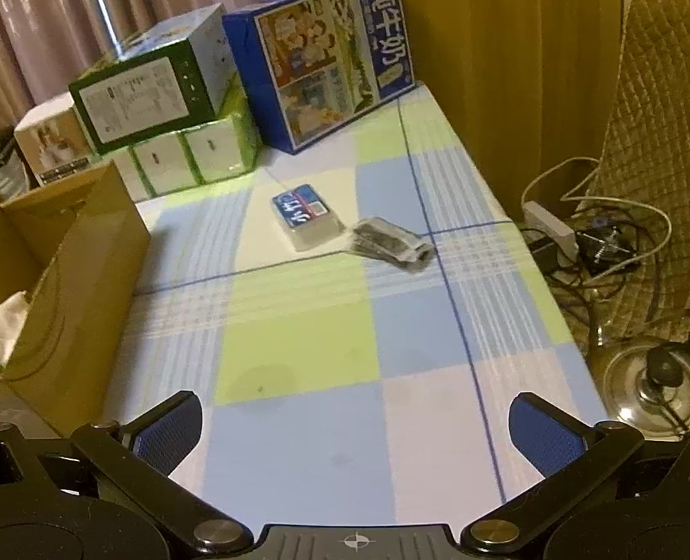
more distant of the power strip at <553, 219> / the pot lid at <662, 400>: the power strip
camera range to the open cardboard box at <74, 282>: 407 mm
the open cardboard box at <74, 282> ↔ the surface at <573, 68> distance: 960 mm
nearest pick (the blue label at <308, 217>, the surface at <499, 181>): the blue label at <308, 217>
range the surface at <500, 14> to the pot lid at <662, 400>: 712 mm
